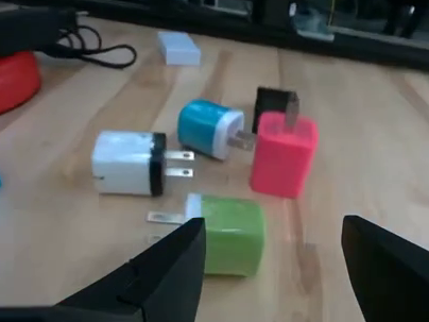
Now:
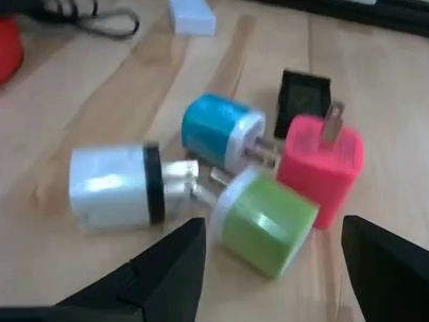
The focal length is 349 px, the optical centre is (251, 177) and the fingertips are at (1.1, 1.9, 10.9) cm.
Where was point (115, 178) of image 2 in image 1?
[129, 152]
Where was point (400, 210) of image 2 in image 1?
[354, 185]
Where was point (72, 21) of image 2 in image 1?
[80, 56]
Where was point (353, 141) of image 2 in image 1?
[309, 125]
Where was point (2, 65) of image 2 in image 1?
[27, 86]
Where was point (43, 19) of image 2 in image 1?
[55, 55]
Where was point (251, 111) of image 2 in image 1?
[231, 109]
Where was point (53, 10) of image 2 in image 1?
[66, 44]
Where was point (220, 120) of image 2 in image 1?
[207, 116]
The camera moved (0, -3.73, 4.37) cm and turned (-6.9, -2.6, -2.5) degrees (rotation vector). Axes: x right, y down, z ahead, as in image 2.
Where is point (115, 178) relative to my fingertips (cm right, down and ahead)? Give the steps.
In image 1: (129, 152)
Lens distortion: small
With the camera's turn undone = (129, 152) rotated by (6.9, 2.6, 2.5) degrees = (147, 105)
Shift in y = 105 - 178 = -73 px
Pixels from centre = 105 - 177 = -72 px
Depth = (focal length * move down - pixels from centre * move ahead) / shift = (349 * (-3.73) - (-72) * 4.37) / (-73) = (-1301.77 - (-314.64)) / (-73) = -987.13 / (-73) = 13.5 cm
Right of the camera = (x - centre x) * depth / focal length = (115 - 251) * 13.5 / 349 = -5.3 cm
Down from the camera = (y - centre y) * depth / focal length = (178 - 177) * 13.5 / 349 = 0.0 cm
Offset = (right, down, depth) - fingertips = (-5.3, 0.0, 13.5) - (1.1, 1.9, 10.9) = (-6.4, -1.9, 2.6) cm
If I closed now, would that point be between the fingertips? no
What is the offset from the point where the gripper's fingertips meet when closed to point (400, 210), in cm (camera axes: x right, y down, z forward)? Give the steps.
In image 1: (354, 185)
Lens distortion: small
With the camera's turn undone = (354, 185) rotated by (6.9, 2.6, 2.5) degrees = (372, 148)
Shift in y = 148 - 210 = -62 px
Pixels from centre = 148 - 177 = -29 px
Depth = (focal length * move down - pixels from centre * move ahead) / shift = (349 * (-3.73) - (-29) * 4.37) / (-62) = (-1301.77 - (-126.73)) / (-62) = -1175.04 / (-62) = 19.0 cm
Right of the camera = (x - centre x) * depth / focal length = (400 - 251) * 19.0 / 349 = 8.1 cm
Down from the camera = (y - centre y) * depth / focal length = (210 - 177) * 19.0 / 349 = 1.8 cm
Offset = (right, down, depth) - fingertips = (8.1, 1.8, 19.0) - (1.1, 1.9, 10.9) = (7.0, -0.1, 8.1) cm
If I closed now, would that point be between the fingertips? no
